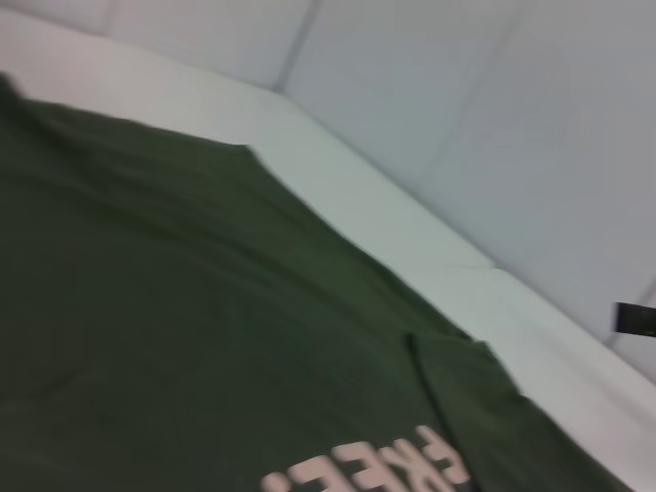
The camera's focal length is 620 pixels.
quick check: point x=561, y=150 or the shirt at pixel x=185, y=306 closer to cam? Answer in JSON.
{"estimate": "shirt at pixel x=185, y=306"}
Let me know whether point x=399, y=19 is farther from the camera than 23 in. Answer in JSON.
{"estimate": true}
Report the point-to-point distance between point x=245, y=261 and the shirt at pixel x=185, y=306. (in inches) No need to be exact. Answer in JSON.
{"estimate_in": 4}
Distance from point x=364, y=28 to point x=399, y=19 in inches? No need to be exact. Answer in JSON.
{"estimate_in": 3}
What is the distance between point x=176, y=270 and point x=605, y=180, measured point to point in inches? No need to be exact. Answer in JSON.
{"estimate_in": 26}
Estimate the camera's range to point x=17, y=142. (in inches) No need to be exact. Answer in JSON.
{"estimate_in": 21}
